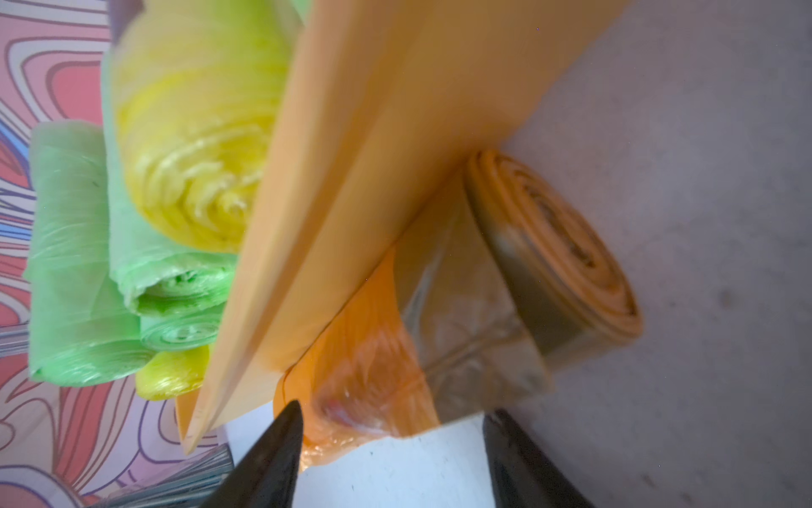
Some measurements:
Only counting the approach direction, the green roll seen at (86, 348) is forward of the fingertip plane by 4cm.
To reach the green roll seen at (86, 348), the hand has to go left.
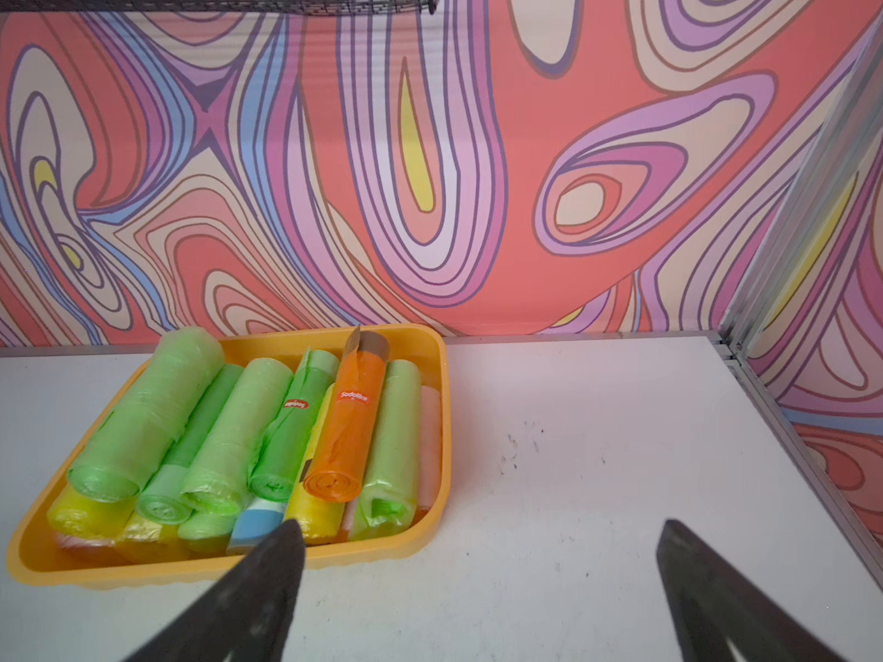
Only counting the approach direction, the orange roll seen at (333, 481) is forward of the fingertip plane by 15cm.
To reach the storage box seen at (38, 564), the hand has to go left.
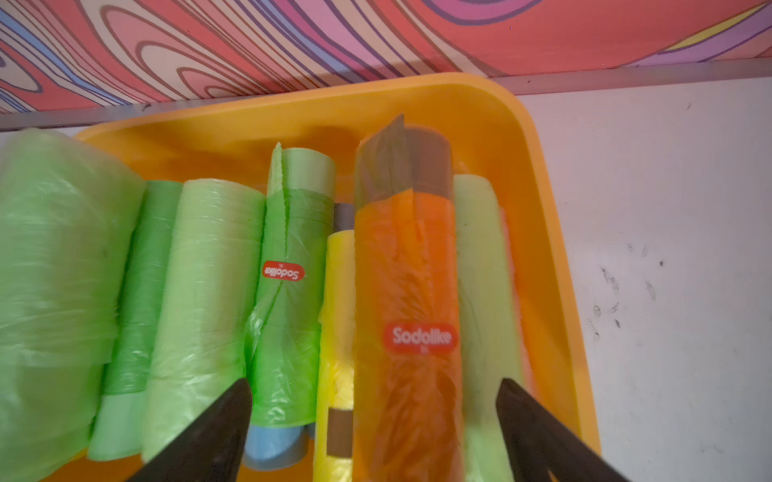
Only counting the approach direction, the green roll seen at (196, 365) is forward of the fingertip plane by 3cm.
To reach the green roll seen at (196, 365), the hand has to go left.
